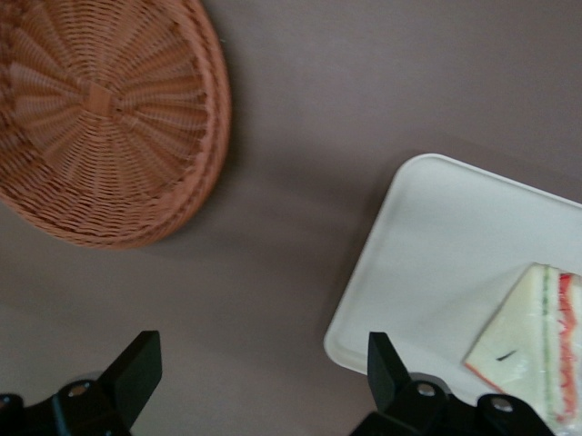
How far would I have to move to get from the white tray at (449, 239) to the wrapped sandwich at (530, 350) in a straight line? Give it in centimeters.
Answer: about 14.9 cm
